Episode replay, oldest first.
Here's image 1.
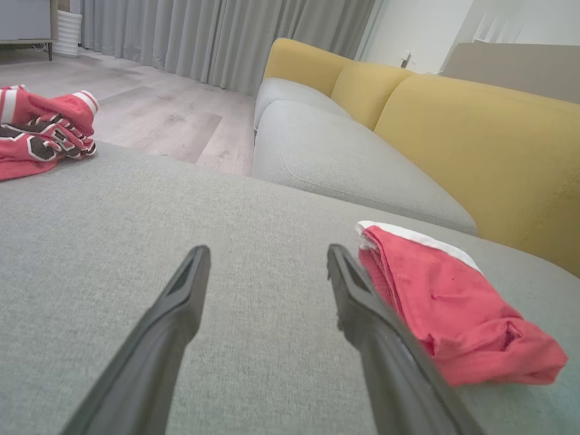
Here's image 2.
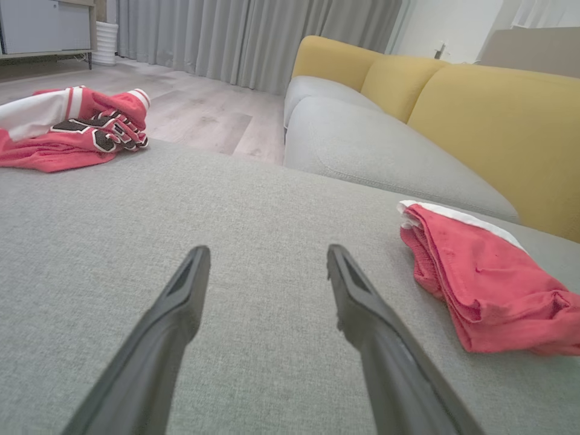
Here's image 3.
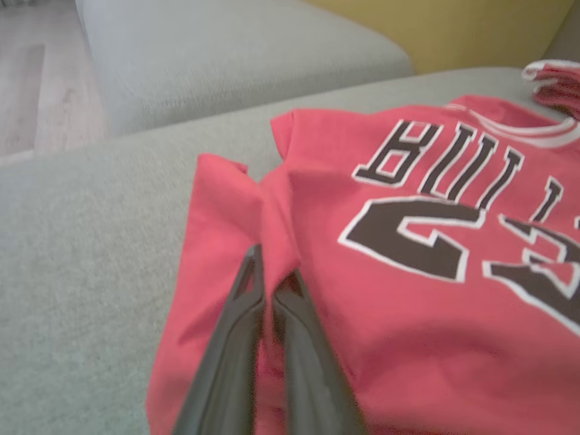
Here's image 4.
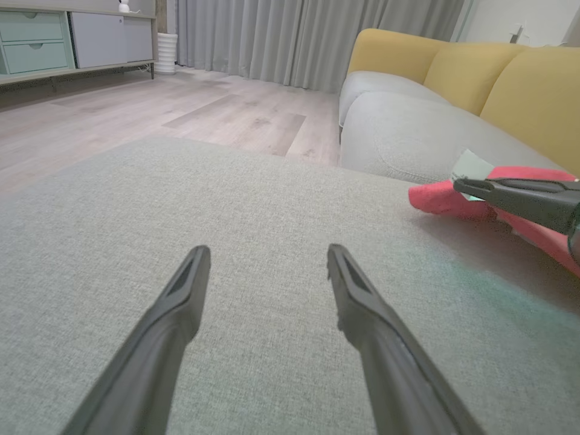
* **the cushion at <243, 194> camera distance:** 0.32 metres.
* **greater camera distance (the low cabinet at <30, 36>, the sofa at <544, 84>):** The low cabinet.
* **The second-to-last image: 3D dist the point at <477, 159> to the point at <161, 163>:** 0.21 metres.
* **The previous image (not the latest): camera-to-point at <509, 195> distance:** 0.18 metres.
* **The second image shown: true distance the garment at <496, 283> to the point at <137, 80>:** 2.92 metres.
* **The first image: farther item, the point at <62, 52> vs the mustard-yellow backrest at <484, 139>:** The point at <62, 52>.
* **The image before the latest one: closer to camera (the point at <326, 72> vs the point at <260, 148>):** The point at <260, 148>.
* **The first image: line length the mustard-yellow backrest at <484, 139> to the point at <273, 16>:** 3.08 metres.
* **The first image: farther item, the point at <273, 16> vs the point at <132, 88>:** The point at <273, 16>.
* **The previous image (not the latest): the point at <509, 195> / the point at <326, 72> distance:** 0.39 metres.
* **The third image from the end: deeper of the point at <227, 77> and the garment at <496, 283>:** The point at <227, 77>.
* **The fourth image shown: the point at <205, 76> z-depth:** 3.18 metres.
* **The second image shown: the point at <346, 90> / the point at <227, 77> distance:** 1.95 metres.
